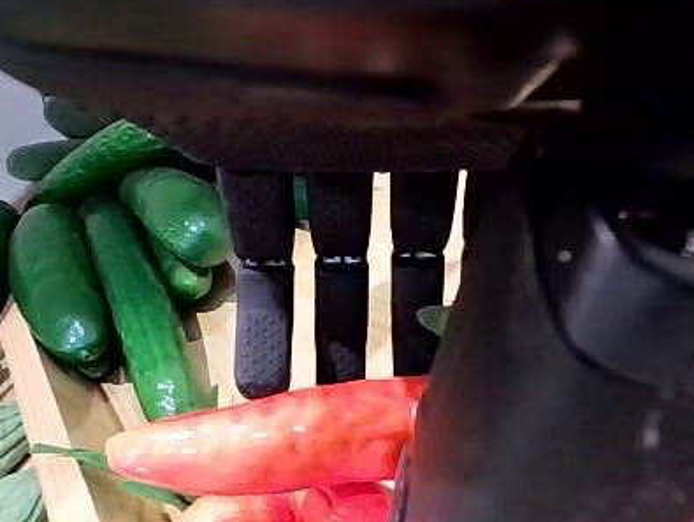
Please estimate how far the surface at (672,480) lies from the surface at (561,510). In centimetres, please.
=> 1.3 cm.
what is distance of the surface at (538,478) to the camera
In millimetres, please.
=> 60 mm.
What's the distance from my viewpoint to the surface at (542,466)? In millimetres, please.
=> 59 mm.
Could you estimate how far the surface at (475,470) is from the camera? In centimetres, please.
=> 6.6 cm.
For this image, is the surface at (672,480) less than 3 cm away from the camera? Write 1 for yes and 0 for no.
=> 0
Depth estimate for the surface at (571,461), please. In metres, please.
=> 0.058 m.
